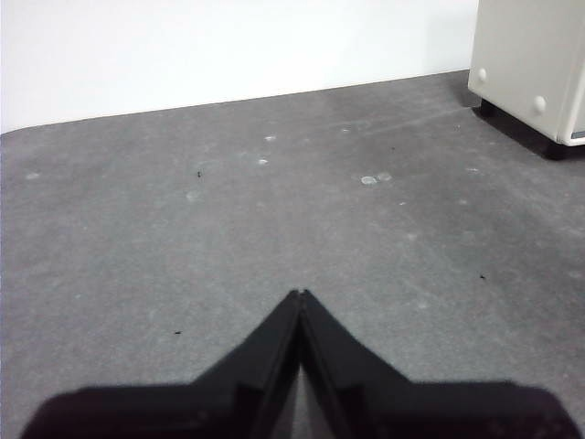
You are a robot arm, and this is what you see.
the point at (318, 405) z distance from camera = 3.7 inches.
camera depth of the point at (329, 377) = 3.2 inches.
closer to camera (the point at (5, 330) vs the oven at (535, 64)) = The point at (5, 330).
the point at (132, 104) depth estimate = 26.9 inches.
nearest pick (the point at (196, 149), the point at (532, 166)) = The point at (532, 166).
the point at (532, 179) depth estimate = 16.1 inches.
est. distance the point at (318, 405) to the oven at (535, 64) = 18.0 inches.
